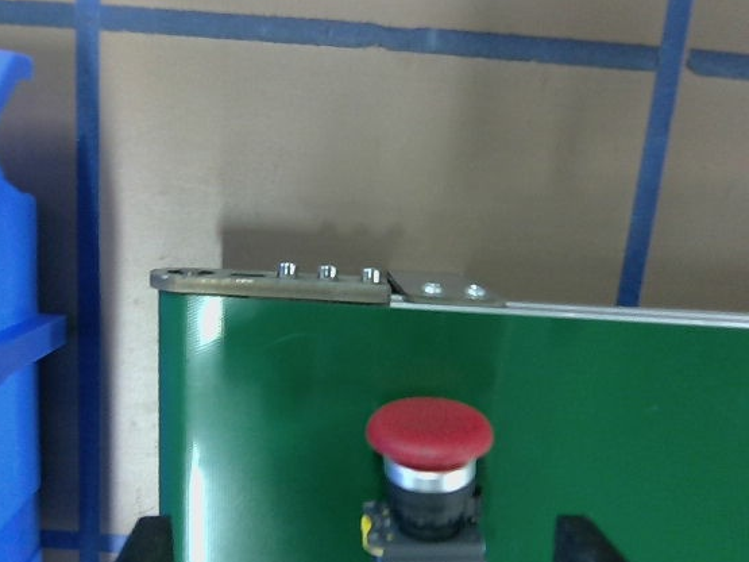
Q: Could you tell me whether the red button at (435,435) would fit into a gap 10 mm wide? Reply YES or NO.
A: NO
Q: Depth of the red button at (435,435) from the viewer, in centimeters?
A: 21.0 cm
